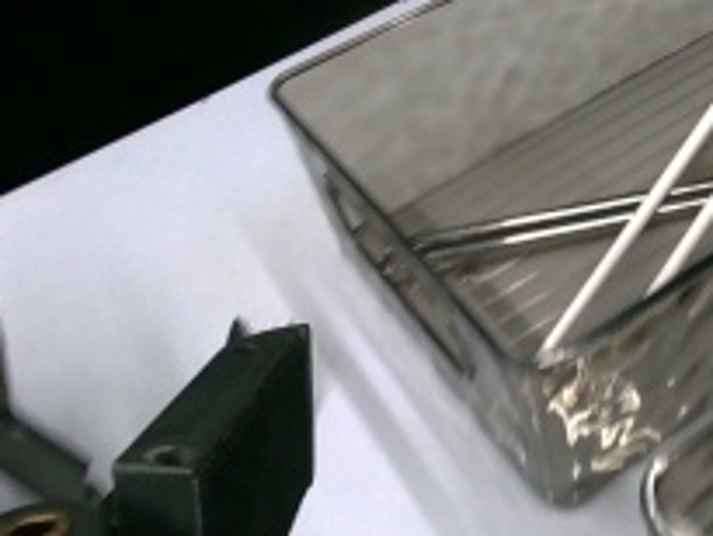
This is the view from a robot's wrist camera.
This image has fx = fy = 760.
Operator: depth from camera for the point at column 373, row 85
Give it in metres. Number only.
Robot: 0.285
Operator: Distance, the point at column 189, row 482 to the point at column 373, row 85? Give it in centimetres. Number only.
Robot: 23.4
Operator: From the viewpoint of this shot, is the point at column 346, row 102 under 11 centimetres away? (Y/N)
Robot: N.
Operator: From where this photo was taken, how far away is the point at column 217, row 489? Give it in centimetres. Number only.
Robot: 7.2
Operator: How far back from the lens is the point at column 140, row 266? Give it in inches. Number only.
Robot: 13.5
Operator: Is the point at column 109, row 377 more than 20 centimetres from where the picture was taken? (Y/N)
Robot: Y.
